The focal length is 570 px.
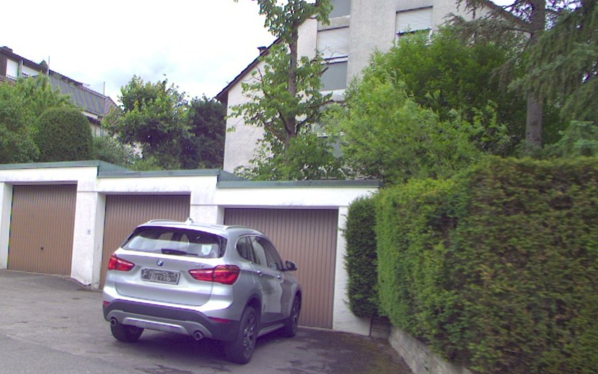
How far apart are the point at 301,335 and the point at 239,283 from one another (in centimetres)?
355

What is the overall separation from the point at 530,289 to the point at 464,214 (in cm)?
81

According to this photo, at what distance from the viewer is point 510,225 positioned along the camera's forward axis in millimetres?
4503

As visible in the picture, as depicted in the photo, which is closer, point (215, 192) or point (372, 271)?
point (372, 271)

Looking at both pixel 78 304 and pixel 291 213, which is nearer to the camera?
pixel 78 304

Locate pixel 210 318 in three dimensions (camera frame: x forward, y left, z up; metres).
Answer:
(6.15, 0.97, -1.38)

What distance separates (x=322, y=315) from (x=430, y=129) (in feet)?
12.0

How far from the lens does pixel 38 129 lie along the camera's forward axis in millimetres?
20405

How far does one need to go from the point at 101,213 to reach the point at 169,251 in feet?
20.6

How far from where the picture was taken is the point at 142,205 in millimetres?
12332

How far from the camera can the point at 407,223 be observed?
657cm

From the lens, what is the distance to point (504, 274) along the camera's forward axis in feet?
14.8

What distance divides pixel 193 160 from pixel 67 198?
714 inches

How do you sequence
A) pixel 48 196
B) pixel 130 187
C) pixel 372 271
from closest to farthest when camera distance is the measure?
pixel 372 271
pixel 130 187
pixel 48 196

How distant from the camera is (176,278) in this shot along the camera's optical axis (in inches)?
248

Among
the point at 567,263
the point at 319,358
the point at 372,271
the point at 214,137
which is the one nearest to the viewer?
the point at 567,263

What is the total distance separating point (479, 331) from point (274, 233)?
265 inches

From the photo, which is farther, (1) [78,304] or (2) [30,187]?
(2) [30,187]

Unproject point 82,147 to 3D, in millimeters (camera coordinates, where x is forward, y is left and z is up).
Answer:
(20944, 8206, 1499)

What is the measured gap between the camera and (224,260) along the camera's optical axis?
6371 millimetres

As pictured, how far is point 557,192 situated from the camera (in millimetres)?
4525

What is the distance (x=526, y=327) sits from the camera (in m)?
4.37

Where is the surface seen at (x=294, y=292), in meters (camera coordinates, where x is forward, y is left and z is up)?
(9.14, 0.08, -1.61)
